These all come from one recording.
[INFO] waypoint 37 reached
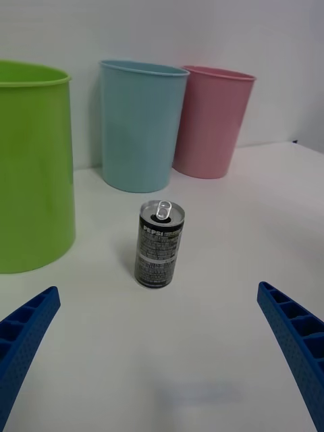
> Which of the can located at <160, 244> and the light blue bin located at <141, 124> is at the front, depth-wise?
the can
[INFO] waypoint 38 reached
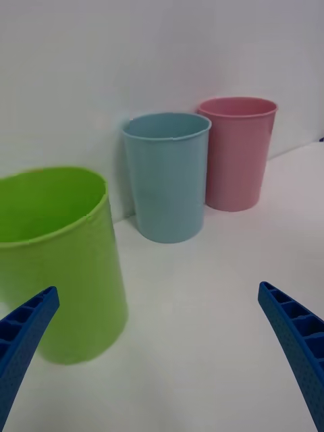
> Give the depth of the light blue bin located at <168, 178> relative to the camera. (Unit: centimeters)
46.2cm
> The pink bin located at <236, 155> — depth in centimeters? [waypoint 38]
54.2cm
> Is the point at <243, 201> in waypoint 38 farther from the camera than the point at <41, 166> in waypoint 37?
yes
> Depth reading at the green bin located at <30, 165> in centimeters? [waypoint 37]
26.8cm
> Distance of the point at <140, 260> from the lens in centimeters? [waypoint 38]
51.3cm
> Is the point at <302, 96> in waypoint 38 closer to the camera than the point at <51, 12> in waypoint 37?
no
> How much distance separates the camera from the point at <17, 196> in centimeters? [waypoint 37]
27.7cm
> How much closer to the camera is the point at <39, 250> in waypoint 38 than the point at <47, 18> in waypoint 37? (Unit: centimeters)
19.7cm
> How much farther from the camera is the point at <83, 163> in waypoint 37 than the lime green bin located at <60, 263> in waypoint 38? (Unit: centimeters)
34.9cm
